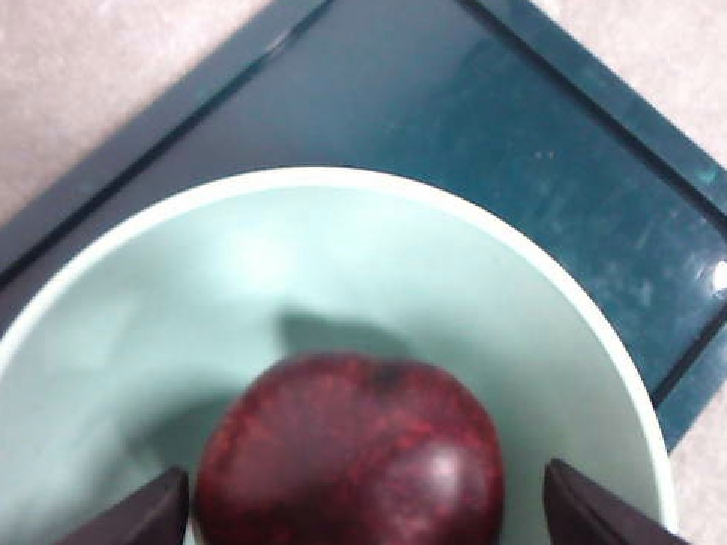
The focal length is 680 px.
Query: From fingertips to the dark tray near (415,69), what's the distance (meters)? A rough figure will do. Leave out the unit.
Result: 0.13
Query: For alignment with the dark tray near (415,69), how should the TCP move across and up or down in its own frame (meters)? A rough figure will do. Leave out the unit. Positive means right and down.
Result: (0.01, -0.07)
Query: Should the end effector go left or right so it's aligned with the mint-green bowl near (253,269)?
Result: left
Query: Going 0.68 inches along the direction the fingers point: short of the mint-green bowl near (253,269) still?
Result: Yes.
